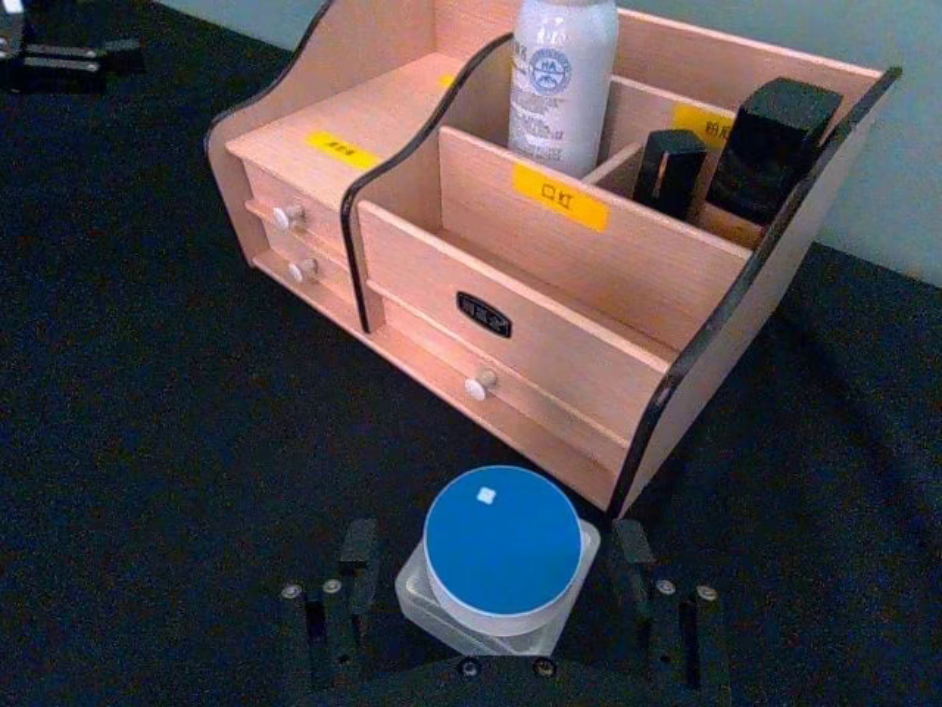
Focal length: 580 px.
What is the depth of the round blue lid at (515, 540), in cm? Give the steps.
True size ~ 5.1 cm
Opposite edges: (424, 540), (580, 540)
Size in pixels = 580 - 424 = 156 px
Distance from the camera = focal length * true size / size in pixels = 580 * 5.1 / 156 = 19.0 cm
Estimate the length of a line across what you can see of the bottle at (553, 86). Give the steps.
True size ~ 4.2 cm
Opposite edges: (513, 84), (608, 89)
Size in pixels = sqrt((608 - 513)**2 + (89 - 84)**2) = 95 px
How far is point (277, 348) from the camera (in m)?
0.33
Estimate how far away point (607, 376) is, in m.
0.22
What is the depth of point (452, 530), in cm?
19.1
